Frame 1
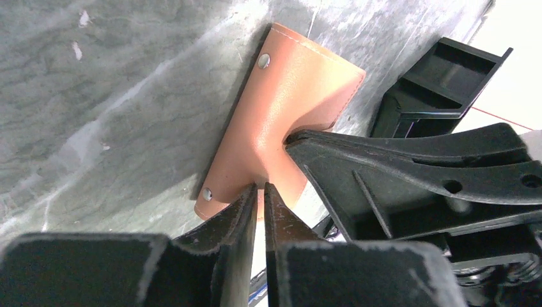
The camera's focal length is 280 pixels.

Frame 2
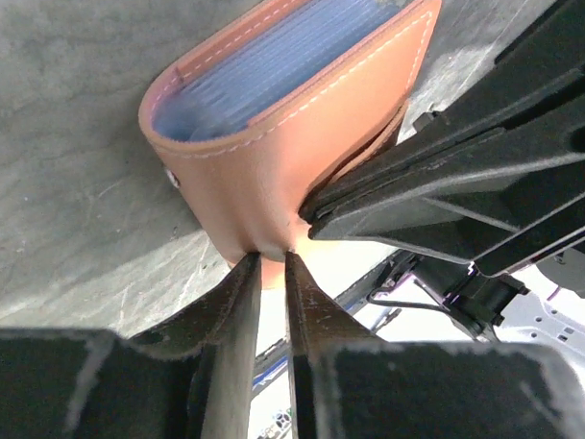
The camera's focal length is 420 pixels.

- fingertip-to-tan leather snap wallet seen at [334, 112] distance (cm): 6.6
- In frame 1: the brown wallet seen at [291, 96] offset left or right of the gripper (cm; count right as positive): 1.5
